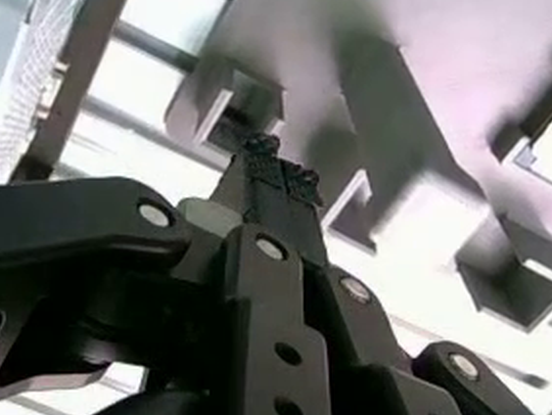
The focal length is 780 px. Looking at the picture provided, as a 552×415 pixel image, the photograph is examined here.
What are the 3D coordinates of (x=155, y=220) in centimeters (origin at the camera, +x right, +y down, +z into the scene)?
(-1.8, 0.2, 11.3)

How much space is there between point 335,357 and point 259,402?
0.103 feet

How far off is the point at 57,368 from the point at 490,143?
0.313m

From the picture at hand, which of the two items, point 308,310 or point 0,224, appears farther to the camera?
point 308,310

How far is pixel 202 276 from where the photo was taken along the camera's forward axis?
0.369 feet

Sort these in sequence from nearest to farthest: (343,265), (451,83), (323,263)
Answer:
(323,263)
(451,83)
(343,265)

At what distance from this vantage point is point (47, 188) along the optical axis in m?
0.105

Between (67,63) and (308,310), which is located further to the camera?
(67,63)

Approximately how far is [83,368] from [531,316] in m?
0.326

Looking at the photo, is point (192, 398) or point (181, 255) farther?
point (181, 255)

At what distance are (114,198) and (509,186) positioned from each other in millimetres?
316

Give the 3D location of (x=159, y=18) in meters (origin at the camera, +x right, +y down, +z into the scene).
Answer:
(-0.053, -0.085, 0.353)

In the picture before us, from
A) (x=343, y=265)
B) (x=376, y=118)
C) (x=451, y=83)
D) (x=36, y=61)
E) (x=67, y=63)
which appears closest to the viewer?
(x=36, y=61)

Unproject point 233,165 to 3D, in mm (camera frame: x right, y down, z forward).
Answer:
(-9, -9, 162)

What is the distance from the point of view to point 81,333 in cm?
10.5

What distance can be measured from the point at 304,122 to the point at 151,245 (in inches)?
10.76

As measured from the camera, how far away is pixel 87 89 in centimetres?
34.7

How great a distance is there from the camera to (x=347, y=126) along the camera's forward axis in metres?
0.376

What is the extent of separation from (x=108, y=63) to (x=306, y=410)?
0.302 meters

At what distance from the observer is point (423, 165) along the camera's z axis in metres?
0.236

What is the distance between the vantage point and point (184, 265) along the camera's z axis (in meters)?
0.114

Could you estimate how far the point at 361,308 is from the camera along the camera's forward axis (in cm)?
12.3

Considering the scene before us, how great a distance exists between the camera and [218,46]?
13.95 inches
